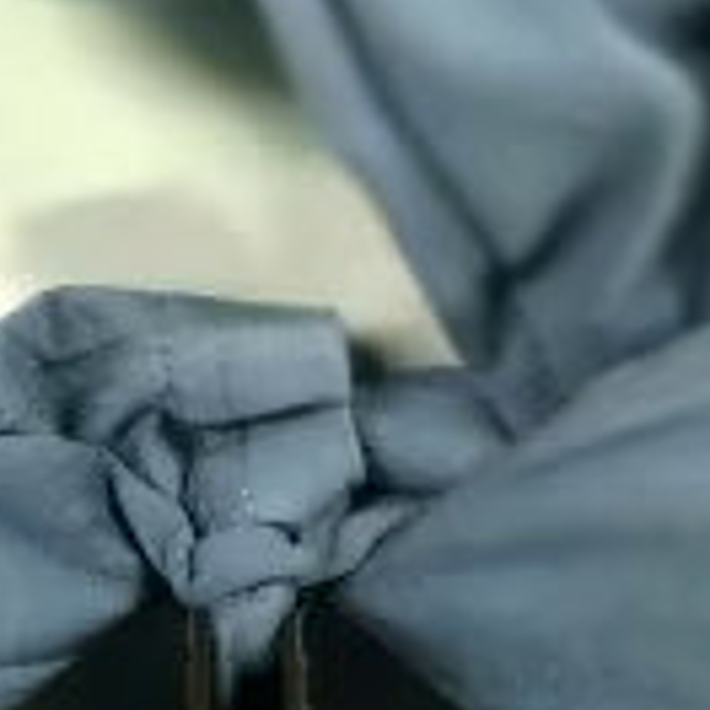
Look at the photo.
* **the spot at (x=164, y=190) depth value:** 16 centimeters
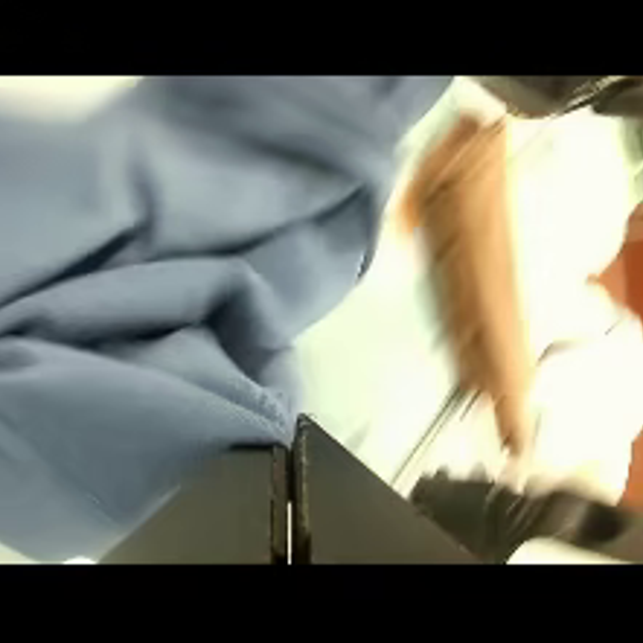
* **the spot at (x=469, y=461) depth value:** 71 centimeters
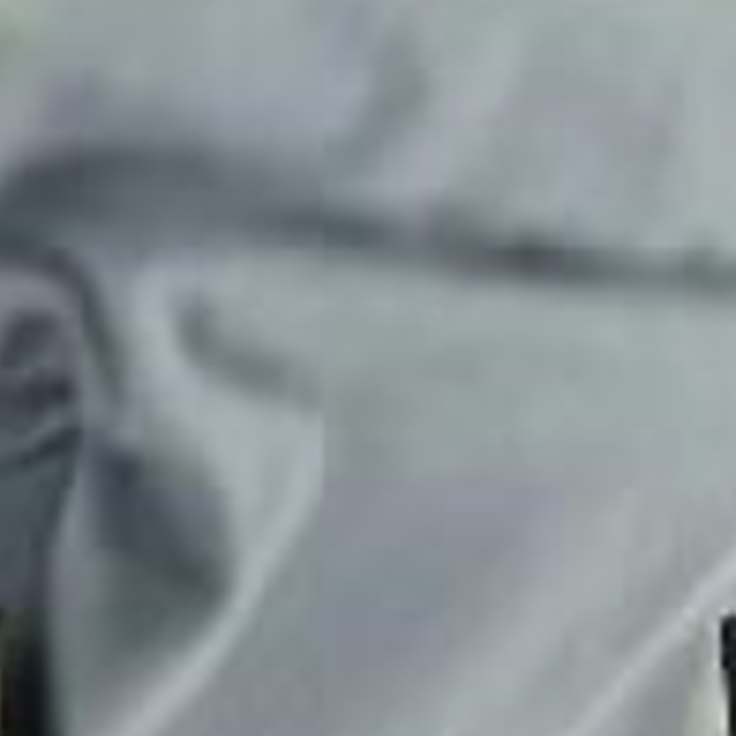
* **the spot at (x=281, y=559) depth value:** 27 centimeters
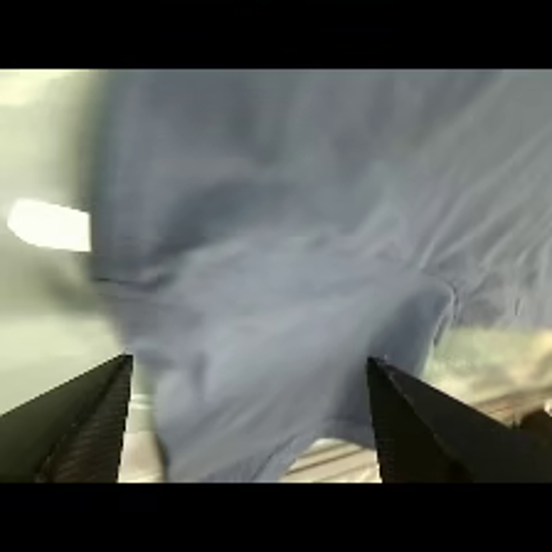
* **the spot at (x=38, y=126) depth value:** 13 centimeters
